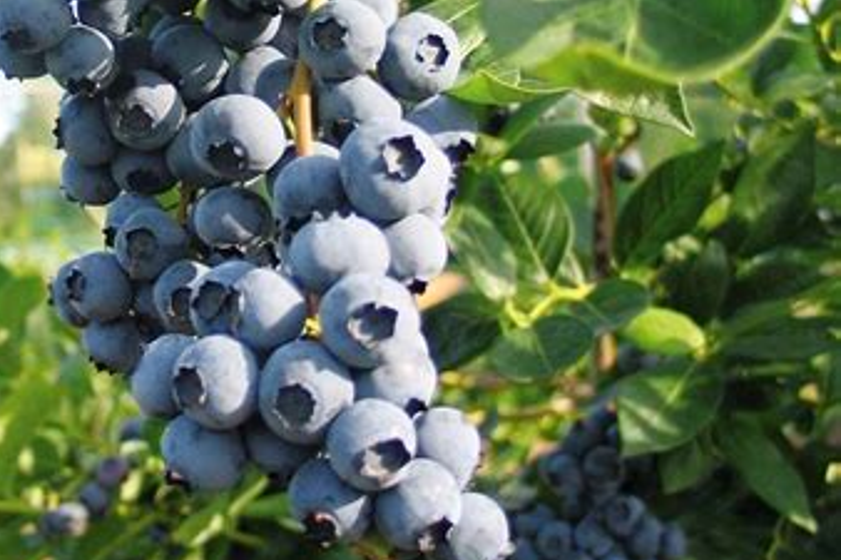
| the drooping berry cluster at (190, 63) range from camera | 421 millimetres |
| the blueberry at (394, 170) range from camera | 382 millimetres |
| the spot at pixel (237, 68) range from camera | 419 millimetres |
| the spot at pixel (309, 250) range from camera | 377 millimetres |
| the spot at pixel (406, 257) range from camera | 387 millimetres |
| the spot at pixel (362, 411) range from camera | 372 millimetres |
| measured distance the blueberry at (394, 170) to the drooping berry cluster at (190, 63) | 54 millimetres |
